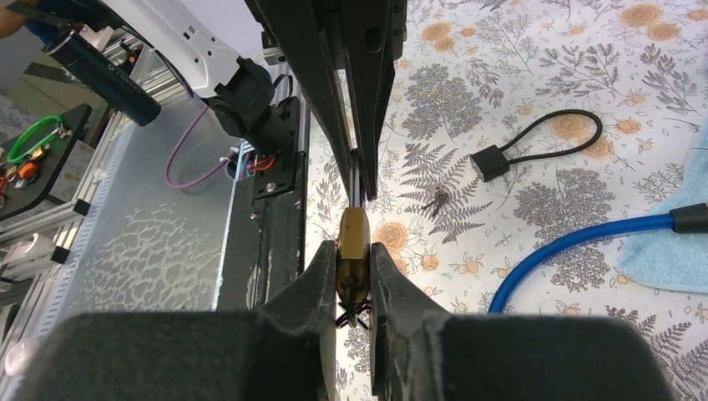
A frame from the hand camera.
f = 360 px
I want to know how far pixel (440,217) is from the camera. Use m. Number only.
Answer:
0.408
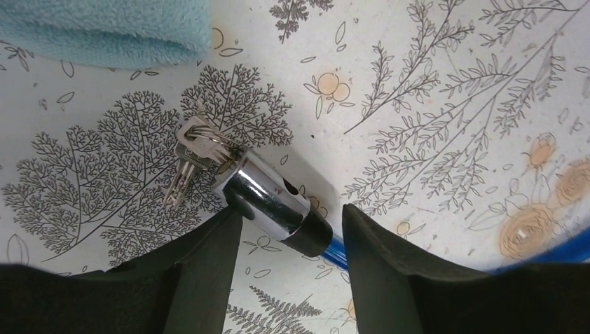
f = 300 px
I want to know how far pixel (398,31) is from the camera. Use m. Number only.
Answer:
0.135
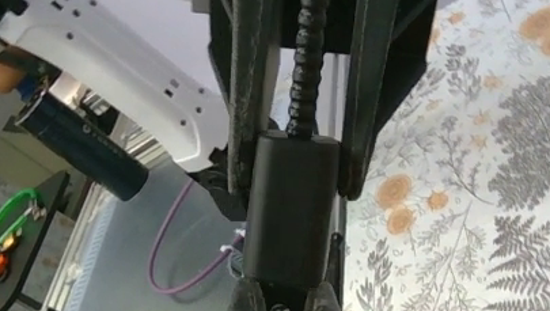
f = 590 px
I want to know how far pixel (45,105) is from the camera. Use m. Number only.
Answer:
0.887
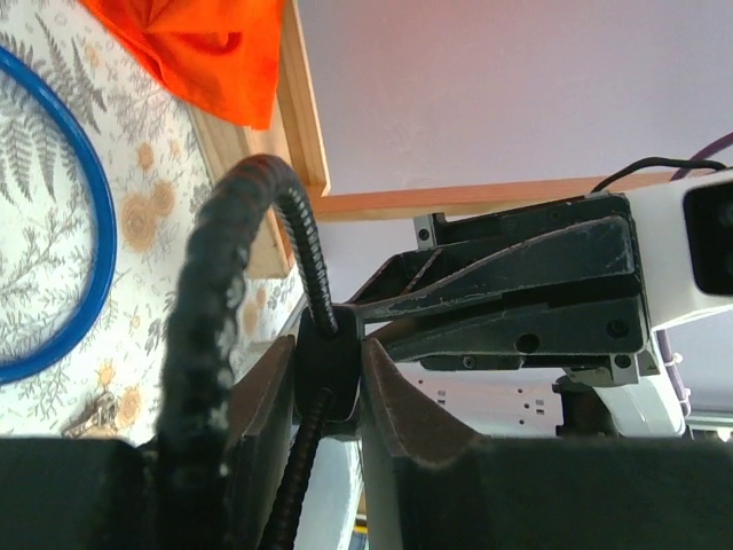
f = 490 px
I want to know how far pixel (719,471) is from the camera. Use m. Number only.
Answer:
0.034
